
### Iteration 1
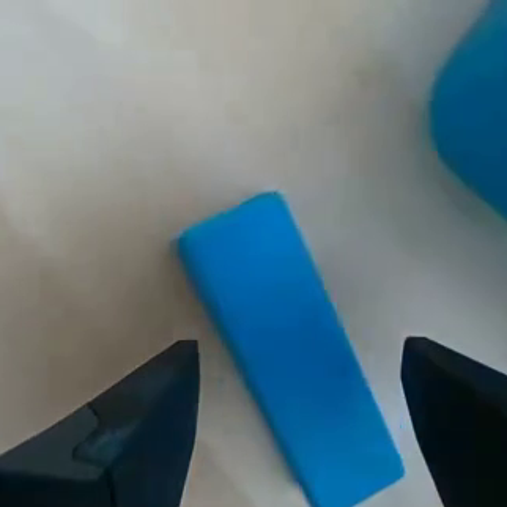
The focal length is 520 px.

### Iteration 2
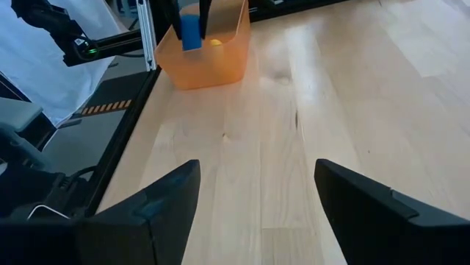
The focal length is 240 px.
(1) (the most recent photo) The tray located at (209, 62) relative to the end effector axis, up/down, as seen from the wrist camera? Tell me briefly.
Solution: 1.1 inches up relative to the gripper axis.

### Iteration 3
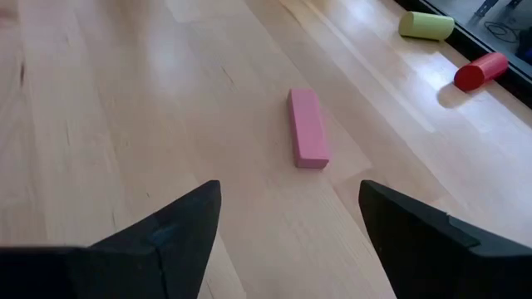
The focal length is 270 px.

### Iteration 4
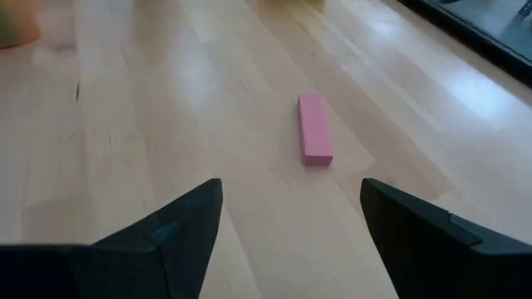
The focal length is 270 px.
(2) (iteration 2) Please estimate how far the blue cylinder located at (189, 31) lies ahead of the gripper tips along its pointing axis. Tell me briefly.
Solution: 10.6 inches ahead.
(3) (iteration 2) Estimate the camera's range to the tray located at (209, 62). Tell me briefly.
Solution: Depth: 13.4 inches.

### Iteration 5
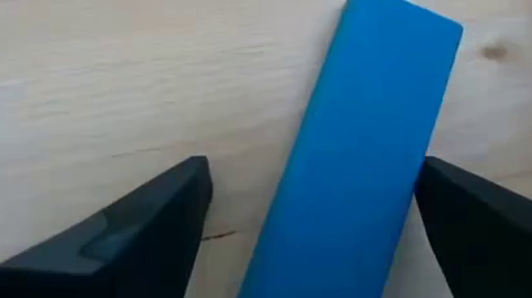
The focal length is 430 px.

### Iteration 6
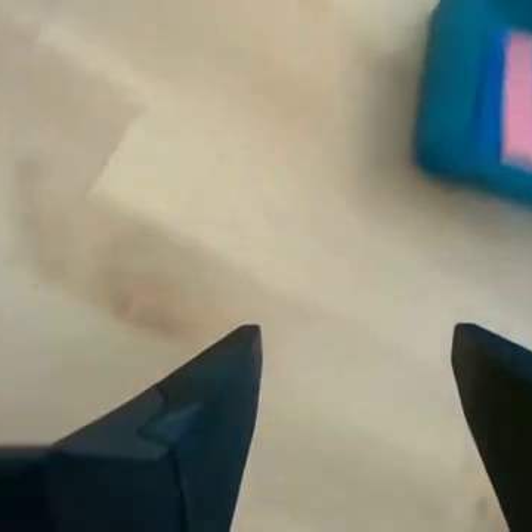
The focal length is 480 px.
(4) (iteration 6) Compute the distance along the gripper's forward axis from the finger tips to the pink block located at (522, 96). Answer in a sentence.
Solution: I'd say 6.4 inches.
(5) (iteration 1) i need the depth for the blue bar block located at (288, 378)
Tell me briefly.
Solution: Close to 4.8 inches.
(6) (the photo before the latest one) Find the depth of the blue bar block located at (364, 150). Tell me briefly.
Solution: Maybe 3.9 inches.
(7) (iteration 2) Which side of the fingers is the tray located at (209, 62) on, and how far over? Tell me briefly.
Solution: Around 1.8 inches to the left.
